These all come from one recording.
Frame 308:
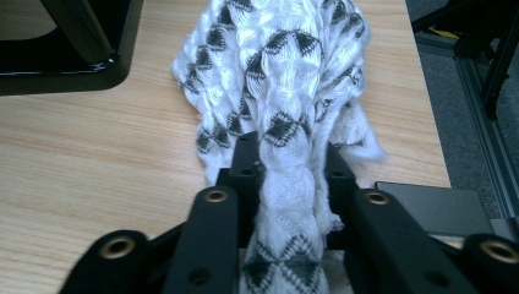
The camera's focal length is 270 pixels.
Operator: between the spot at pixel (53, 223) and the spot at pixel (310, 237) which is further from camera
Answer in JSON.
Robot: {"value": "spot at pixel (53, 223)"}
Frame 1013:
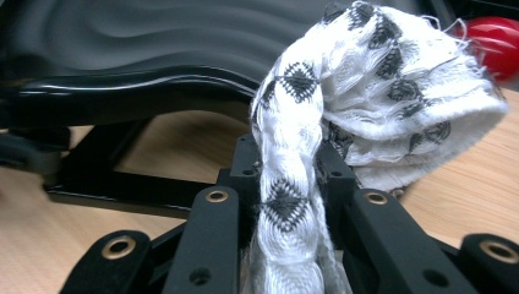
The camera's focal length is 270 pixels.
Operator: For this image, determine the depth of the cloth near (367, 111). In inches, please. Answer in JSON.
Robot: {"value_in": 3.8}
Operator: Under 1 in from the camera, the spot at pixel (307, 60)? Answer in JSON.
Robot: {"value": false}
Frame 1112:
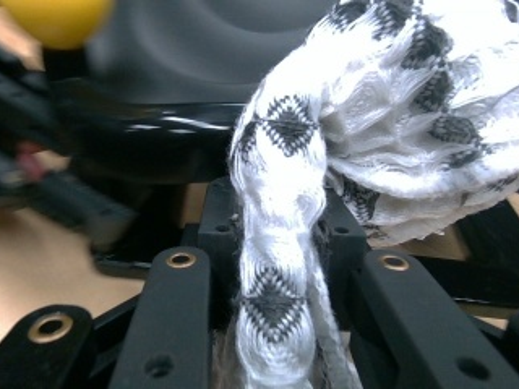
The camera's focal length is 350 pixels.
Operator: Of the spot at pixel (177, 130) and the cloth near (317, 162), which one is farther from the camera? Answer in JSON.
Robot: {"value": "spot at pixel (177, 130)"}
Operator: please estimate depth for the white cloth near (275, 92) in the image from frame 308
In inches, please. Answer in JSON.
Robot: {"value_in": 3.3}
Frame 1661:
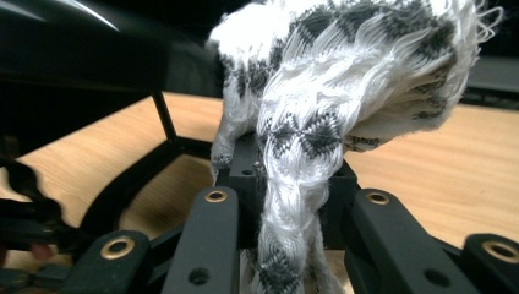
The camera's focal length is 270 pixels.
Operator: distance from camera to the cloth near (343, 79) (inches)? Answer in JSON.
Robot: {"value_in": 3.0}
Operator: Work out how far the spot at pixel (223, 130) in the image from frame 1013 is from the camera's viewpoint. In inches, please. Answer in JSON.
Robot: {"value_in": 11.2}
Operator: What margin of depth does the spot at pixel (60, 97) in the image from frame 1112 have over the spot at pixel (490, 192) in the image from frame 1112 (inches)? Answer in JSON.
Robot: {"value_in": 1.0}
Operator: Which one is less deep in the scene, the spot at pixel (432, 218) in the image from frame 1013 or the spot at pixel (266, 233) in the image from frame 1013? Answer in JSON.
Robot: {"value": "spot at pixel (266, 233) in the image from frame 1013"}
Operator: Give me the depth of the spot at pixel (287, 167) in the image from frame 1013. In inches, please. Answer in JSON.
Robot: {"value_in": 3.0}
